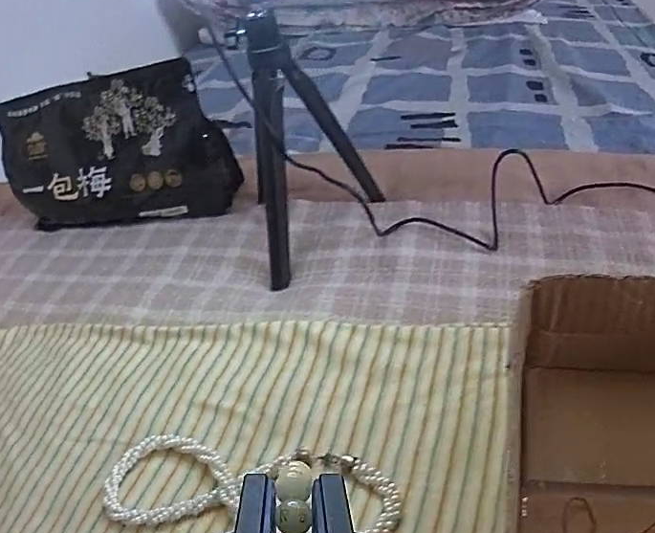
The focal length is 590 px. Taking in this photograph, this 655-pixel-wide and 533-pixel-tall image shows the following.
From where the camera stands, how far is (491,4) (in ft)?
3.340

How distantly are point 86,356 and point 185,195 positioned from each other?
187 millimetres

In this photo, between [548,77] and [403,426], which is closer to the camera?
[403,426]

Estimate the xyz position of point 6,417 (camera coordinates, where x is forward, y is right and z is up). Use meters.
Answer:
(0.357, -0.224, -0.101)

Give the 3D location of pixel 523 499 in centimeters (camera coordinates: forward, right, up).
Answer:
(25.5, 9.5, -10.9)

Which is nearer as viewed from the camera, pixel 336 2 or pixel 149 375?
pixel 149 375

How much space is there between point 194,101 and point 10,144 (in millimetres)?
215

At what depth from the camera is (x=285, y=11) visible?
109.3 cm

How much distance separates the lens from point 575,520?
241mm

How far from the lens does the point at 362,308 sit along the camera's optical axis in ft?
1.300

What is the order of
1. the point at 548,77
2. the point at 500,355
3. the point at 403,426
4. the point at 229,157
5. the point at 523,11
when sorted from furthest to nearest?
the point at 523,11 → the point at 548,77 → the point at 229,157 → the point at 500,355 → the point at 403,426

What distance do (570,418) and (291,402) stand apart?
6.26 inches

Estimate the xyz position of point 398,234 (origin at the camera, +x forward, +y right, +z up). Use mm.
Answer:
(462, 55, 25)

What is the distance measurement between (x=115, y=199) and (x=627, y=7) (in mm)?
1215

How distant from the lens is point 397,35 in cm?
103.0

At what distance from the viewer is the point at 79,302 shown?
454 millimetres

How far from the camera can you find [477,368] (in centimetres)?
33.6

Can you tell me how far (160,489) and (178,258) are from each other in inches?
9.03

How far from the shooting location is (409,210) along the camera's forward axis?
1.599ft

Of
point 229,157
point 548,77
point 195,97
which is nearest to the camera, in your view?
point 195,97

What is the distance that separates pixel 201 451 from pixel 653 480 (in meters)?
0.243

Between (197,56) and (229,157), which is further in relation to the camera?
(197,56)

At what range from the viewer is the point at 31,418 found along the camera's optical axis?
35.3 centimetres
